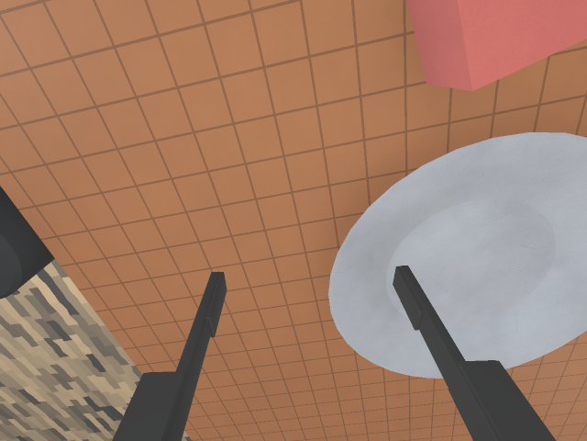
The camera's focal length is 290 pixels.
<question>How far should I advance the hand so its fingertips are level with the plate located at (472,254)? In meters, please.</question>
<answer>0.040 m</answer>
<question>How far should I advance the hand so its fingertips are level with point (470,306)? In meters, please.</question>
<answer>0.040 m</answer>
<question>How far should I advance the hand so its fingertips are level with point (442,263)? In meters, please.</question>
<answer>0.041 m</answer>
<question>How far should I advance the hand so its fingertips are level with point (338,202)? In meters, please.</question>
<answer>0.047 m</answer>
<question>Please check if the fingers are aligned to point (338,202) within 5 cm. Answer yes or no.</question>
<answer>Yes</answer>
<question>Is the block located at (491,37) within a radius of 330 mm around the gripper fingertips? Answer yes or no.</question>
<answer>Yes</answer>
